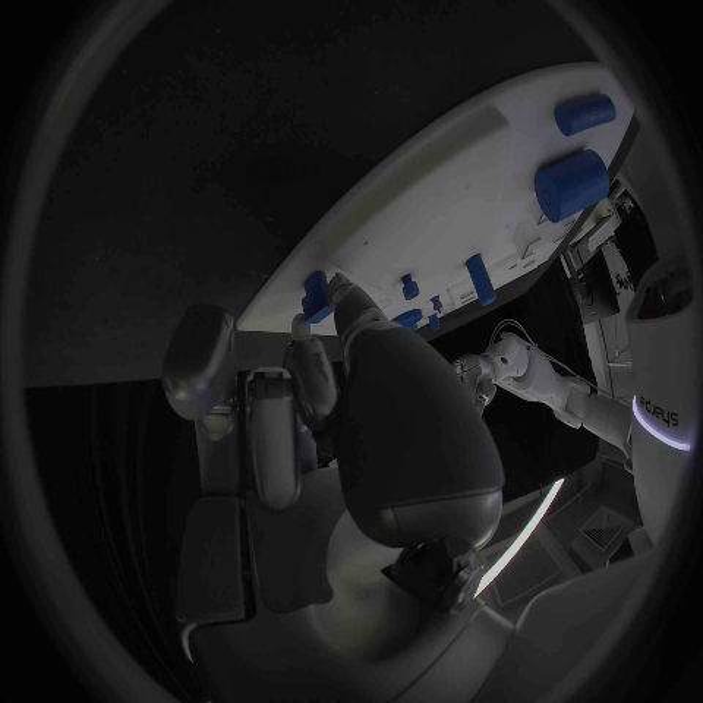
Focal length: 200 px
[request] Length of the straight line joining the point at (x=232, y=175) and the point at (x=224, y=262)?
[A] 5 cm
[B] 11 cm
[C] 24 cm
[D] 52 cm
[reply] [A] 5 cm
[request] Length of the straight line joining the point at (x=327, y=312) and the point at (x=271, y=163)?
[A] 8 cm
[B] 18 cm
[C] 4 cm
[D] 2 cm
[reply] [A] 8 cm
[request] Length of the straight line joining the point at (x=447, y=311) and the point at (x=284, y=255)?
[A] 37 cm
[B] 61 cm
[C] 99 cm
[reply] [A] 37 cm
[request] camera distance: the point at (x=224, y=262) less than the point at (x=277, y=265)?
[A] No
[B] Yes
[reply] [B] Yes
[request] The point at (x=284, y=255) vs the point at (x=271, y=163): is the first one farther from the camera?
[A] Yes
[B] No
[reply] [A] Yes
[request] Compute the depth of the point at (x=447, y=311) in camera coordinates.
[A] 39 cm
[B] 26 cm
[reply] [A] 39 cm
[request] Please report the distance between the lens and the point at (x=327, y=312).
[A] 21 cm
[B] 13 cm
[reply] [B] 13 cm
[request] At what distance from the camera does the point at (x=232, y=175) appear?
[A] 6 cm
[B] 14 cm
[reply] [A] 6 cm
